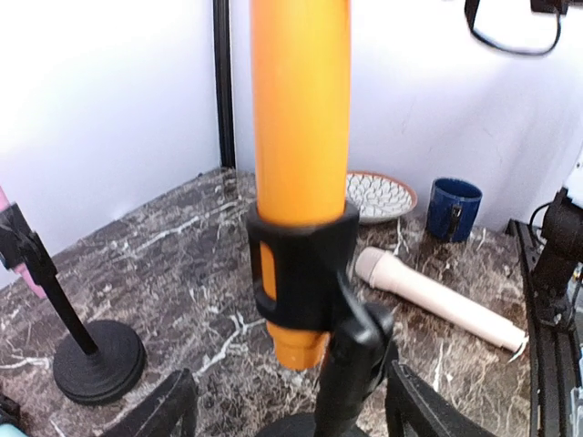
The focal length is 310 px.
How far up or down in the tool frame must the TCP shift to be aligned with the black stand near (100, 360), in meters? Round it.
down 0.15
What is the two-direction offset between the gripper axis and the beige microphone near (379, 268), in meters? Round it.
right 0.11 and down 0.11
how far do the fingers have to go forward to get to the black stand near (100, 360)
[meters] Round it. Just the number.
0.12
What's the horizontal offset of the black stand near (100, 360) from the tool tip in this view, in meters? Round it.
left 0.19
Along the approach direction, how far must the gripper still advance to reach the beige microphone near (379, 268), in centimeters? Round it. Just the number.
25
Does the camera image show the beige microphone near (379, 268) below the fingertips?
no
